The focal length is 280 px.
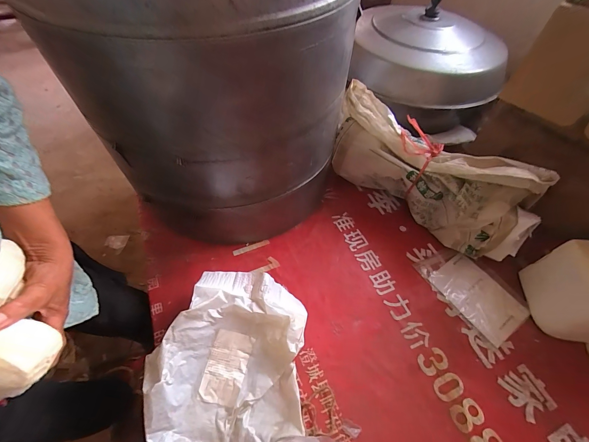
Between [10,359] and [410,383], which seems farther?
[410,383]

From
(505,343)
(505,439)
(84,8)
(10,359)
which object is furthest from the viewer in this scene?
(505,343)

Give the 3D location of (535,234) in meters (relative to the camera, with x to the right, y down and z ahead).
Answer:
(0.657, 0.037, 0.744)

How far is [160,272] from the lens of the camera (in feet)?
2.19

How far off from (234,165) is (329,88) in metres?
0.21

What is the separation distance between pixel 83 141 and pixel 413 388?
6.059 feet

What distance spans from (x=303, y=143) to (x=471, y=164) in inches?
14.32

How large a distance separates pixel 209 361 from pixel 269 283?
0.601ft

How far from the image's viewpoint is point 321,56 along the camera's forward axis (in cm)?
42.2

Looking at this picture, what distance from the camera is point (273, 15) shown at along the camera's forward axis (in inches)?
13.51

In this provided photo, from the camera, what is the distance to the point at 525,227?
568 millimetres

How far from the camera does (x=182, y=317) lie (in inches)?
19.38

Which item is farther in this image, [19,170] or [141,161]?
[141,161]

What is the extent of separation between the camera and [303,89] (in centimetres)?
43.5

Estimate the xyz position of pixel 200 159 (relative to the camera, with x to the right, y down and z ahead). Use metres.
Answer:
(-0.160, -0.104, 0.479)

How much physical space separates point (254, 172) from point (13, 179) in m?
0.32

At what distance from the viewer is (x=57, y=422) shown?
51.5cm

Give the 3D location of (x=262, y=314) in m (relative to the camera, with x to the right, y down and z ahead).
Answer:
(-0.062, 0.181, 0.534)

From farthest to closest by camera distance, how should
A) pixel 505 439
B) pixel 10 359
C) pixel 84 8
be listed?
pixel 505 439, pixel 84 8, pixel 10 359

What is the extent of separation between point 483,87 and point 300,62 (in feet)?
2.23

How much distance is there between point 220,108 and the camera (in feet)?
1.31

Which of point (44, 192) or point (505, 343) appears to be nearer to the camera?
point (44, 192)

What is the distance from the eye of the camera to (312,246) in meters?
0.71
